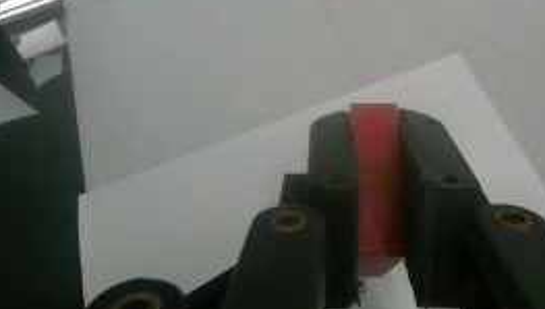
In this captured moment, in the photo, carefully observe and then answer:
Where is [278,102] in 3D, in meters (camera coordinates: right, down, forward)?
(0.003, -0.020, 0.171)

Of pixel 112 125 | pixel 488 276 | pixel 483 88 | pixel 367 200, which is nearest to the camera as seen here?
pixel 488 276

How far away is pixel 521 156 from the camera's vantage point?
0.471ft

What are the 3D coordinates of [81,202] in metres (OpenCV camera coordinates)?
(-0.066, 0.016, 0.170)

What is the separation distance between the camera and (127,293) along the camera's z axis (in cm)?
6.5

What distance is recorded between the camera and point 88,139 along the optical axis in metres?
0.182

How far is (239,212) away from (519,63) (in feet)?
0.381

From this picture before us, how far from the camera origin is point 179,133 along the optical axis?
0.175 m

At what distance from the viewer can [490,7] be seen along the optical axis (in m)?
0.169

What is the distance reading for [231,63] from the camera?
0.183 meters

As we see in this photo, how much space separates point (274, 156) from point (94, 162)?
0.222ft

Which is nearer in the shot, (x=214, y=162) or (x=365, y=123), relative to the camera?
(x=365, y=123)

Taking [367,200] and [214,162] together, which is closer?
[367,200]

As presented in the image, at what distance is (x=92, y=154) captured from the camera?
0.179 metres

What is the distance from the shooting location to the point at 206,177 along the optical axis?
0.165 m

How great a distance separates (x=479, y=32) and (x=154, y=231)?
141 millimetres

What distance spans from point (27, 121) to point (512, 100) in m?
0.191

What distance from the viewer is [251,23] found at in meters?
0.189

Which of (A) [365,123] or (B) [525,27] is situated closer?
(A) [365,123]

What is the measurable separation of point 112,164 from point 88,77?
4.4cm

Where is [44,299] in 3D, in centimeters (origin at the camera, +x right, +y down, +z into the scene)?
(-7.3, 4.6, 15.9)

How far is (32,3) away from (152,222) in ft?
3.908

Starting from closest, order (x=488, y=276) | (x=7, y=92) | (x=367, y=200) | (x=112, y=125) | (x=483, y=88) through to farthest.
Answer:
(x=488, y=276) → (x=367, y=200) → (x=483, y=88) → (x=112, y=125) → (x=7, y=92)
